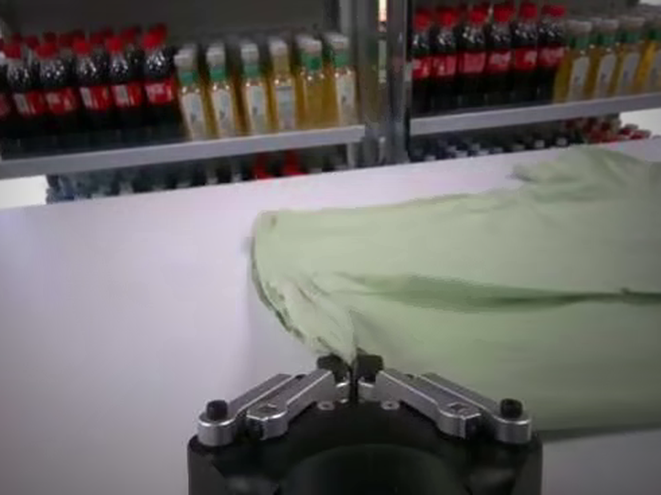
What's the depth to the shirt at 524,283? 35.5 cm
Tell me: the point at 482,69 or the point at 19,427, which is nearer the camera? The point at 19,427
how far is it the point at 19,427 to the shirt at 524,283 36.2 cm
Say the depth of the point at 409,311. 33.4 cm
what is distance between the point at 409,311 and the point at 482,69 98.4 cm
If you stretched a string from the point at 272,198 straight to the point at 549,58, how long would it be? 96.0 cm
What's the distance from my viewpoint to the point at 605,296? 33.5 cm
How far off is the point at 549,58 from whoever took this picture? 113.3 cm
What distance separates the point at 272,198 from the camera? 53.6 cm
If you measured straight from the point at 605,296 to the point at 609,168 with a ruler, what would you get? 28.0 cm
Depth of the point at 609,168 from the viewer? 54.3 cm
